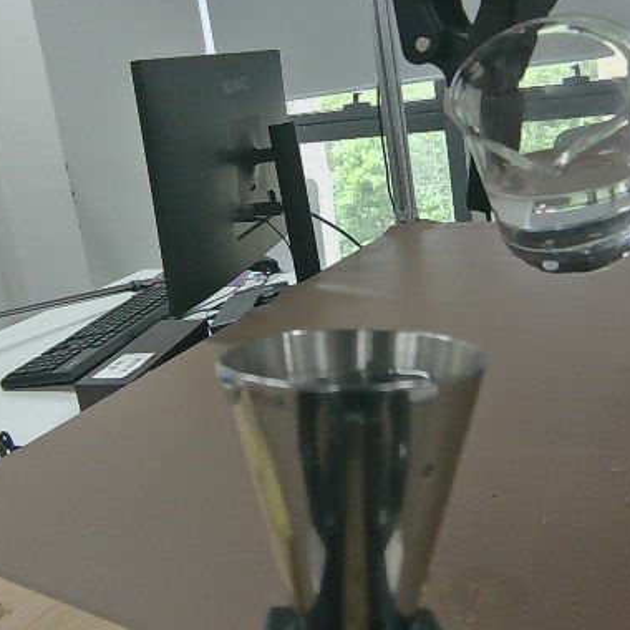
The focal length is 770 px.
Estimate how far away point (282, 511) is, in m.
0.121
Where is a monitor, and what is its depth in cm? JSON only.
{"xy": [224, 169], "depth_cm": 110.6}
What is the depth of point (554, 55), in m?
0.205
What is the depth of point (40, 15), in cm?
234.2
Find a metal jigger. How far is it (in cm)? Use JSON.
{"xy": [353, 418], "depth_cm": 11.3}
